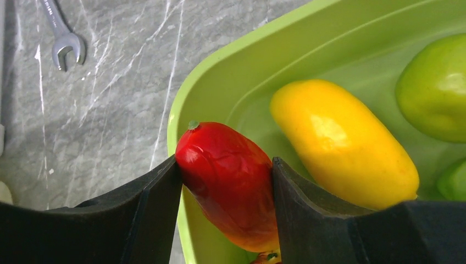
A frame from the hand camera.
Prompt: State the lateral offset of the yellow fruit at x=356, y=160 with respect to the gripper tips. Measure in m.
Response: Looks like 0.083m right.

